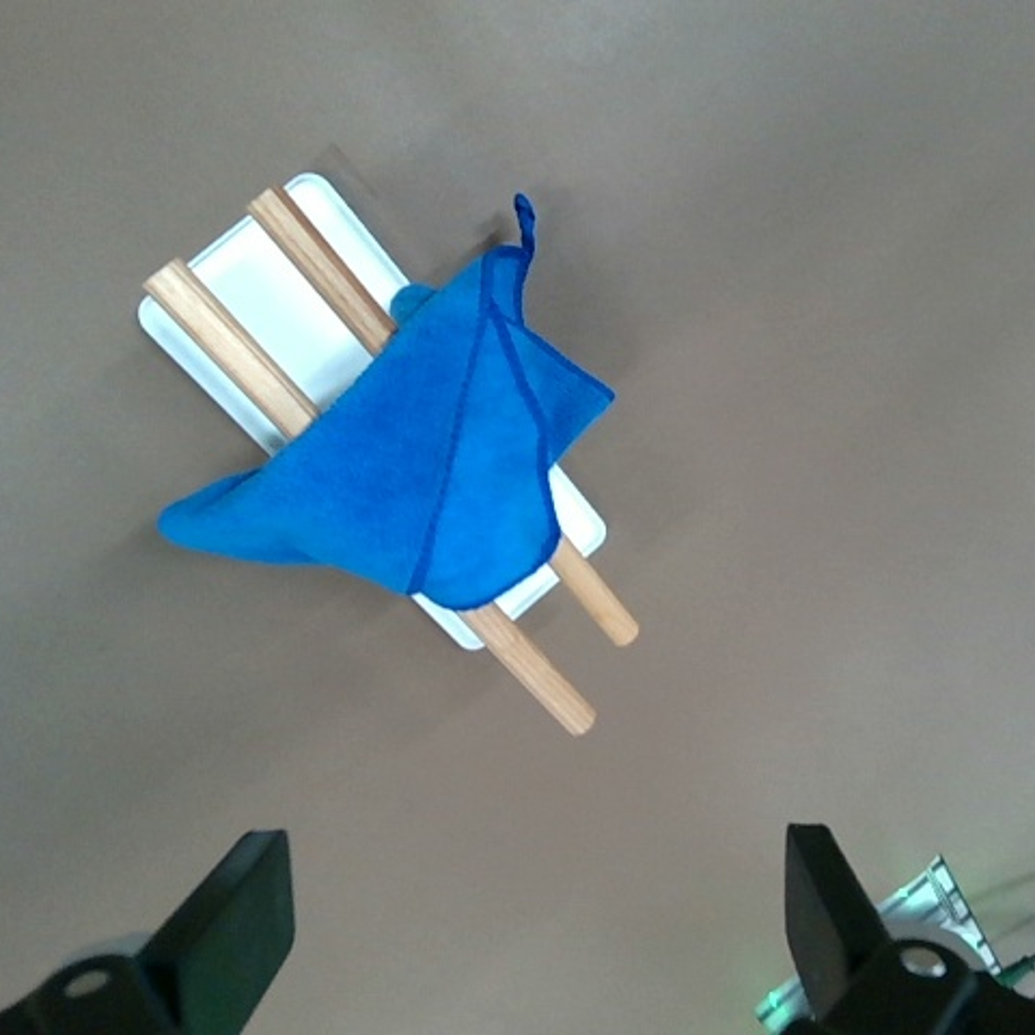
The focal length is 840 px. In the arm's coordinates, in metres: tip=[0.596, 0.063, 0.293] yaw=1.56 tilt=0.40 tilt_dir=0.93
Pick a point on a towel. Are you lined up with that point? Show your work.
Towel: at (417, 440)
Spot straight below the gripper: (428, 572)
Gap right in the picture: about -0.001 m
Gap up in the picture: about 0.049 m
Picture right, in the arm's axes = (cos(yaw), sin(yaw)) = (cos(1.56), sin(1.56)) = (0.011, 1.000)
Picture up, in the arm's axes = (-sin(yaw), cos(yaw)) = (-1.000, 0.011)
Move = gap right * picture right + gap up * picture up = -0.001 * (0.011, 1.000) + 0.049 * (-1.000, 0.011) = (-0.049, 0.000) m
Goal = tip + move = (0.596, 0.063) + (-0.049, 0.000) = (0.547, 0.063) m
Distance to move = sqrt((-0.049)^2 + 0.000^2) = 0.049 m
Lined up (within 0.02 m)? 0.049 >= 0.02, so no
